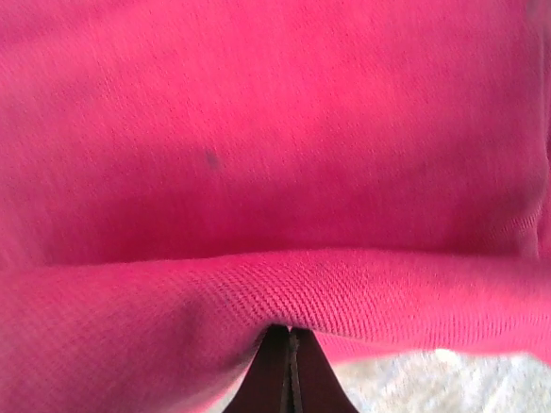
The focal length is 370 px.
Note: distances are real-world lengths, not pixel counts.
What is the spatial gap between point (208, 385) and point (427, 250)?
10.6cm

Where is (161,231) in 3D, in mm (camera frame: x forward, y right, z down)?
(142, -43, 10)

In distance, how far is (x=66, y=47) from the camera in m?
0.128

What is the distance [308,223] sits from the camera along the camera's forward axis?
14.9 cm

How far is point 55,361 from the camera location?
0.295 feet

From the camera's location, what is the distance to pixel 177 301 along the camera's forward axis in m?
0.092

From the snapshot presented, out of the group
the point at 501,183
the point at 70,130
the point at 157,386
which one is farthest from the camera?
the point at 501,183

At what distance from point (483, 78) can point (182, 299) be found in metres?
0.142

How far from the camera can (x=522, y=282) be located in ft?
0.366

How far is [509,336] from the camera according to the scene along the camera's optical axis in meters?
0.110

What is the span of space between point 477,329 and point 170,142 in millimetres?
118

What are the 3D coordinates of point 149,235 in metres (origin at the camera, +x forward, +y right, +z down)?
(0.142, -0.048, 0.011)

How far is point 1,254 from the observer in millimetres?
135

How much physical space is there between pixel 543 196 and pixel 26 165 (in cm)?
20.8

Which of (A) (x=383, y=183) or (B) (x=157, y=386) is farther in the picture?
(A) (x=383, y=183)

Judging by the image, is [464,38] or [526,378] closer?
[464,38]

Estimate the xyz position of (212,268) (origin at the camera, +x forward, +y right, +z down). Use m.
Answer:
(0.096, -0.016, 0.016)

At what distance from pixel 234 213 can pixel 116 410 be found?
7.5 centimetres

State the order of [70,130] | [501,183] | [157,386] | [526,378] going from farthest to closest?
1. [526,378]
2. [501,183]
3. [70,130]
4. [157,386]

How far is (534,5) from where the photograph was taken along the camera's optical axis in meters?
0.145

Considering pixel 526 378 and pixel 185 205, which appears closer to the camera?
pixel 185 205

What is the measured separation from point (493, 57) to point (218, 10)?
11.0 cm

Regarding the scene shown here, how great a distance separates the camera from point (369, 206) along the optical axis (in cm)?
15.0
